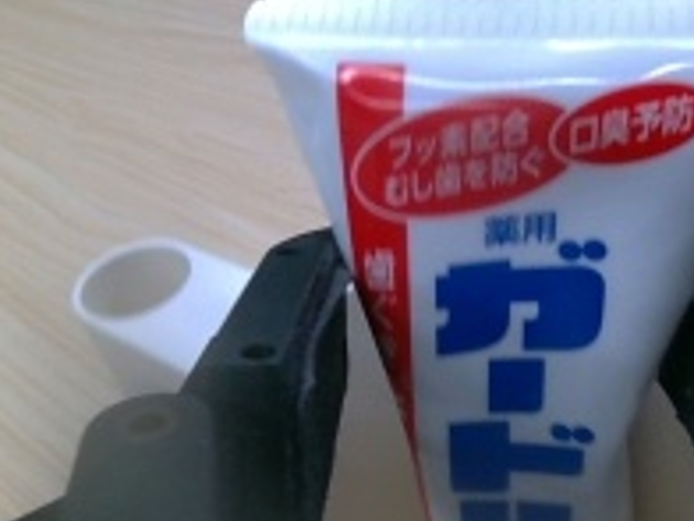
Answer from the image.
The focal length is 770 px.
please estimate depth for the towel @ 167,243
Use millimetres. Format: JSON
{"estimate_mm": null}
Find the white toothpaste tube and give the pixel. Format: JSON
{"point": [539, 295]}
